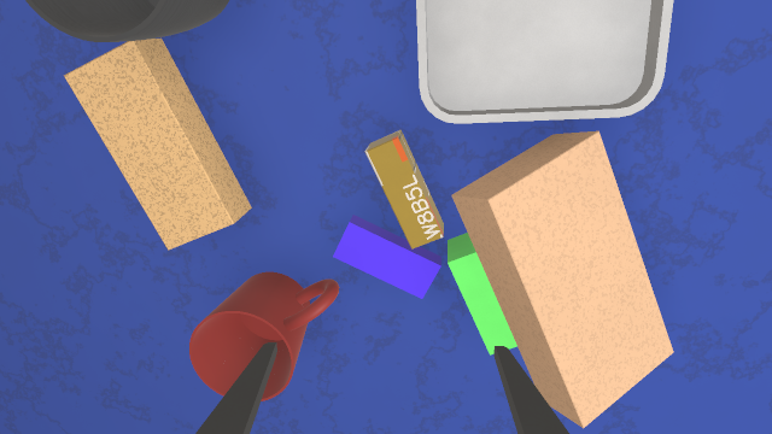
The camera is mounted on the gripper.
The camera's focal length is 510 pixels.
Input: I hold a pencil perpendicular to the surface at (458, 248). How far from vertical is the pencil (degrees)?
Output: 90
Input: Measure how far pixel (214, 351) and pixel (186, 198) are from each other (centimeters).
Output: 12
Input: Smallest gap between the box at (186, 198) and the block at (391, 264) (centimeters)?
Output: 7
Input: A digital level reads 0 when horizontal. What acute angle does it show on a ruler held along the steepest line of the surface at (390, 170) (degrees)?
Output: 0
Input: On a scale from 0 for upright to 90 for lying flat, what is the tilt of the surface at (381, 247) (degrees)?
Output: 90
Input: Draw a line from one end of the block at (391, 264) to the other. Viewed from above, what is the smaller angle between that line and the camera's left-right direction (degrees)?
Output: 25
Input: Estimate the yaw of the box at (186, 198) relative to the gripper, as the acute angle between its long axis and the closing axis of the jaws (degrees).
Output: 66
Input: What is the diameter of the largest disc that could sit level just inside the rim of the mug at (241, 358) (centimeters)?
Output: 7
